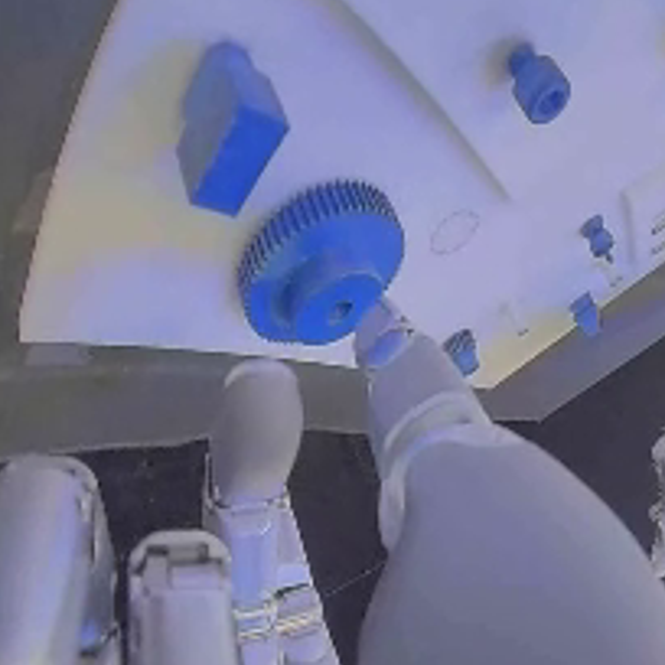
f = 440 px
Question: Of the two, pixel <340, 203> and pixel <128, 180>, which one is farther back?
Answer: pixel <340, 203>

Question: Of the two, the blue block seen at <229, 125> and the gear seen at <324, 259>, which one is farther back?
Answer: gear

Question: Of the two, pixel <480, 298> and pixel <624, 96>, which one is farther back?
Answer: pixel <480, 298>

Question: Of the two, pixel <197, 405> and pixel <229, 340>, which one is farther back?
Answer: pixel <197, 405>

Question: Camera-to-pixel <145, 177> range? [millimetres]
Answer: 110

